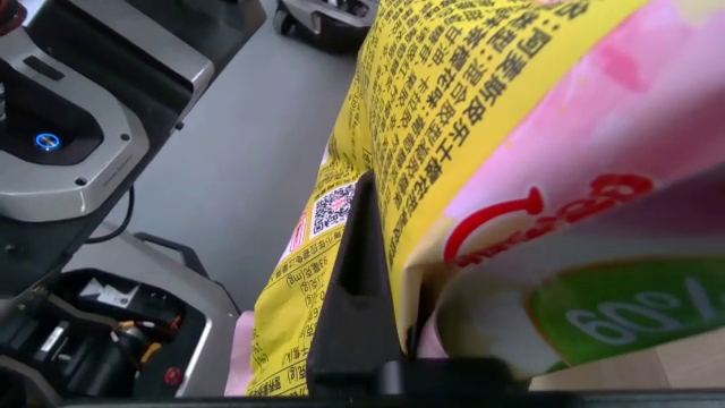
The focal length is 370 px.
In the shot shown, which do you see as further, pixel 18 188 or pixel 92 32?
pixel 92 32

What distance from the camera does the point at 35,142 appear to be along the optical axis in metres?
0.285

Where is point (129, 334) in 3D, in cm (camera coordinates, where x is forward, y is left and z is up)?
(75.6, 47.6, -27.2)

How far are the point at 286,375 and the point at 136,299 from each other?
853 mm

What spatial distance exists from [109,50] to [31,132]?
0.121 metres

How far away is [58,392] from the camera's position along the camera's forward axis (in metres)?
0.657

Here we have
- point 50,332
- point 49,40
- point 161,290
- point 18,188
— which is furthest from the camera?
point 161,290

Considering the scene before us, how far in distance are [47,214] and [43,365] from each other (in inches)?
22.33

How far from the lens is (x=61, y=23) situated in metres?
0.343

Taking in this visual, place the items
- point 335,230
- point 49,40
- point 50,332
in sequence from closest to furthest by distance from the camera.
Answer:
point 335,230 → point 49,40 → point 50,332

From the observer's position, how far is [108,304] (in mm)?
777

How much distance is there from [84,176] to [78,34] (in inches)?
6.46

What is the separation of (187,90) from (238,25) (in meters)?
0.155

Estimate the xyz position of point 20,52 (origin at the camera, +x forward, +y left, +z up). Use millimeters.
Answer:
(302, 279, 123)

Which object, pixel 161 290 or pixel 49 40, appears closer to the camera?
pixel 49 40

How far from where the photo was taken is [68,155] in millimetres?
290

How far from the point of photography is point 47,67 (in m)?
0.311

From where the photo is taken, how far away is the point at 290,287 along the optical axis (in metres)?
0.120

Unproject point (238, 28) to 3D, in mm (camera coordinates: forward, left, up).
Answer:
(492, 163, 233)

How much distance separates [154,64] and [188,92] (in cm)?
4.1

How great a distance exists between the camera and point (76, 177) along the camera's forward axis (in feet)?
0.923

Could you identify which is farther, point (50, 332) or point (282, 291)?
point (50, 332)

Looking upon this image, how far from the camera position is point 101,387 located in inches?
27.68
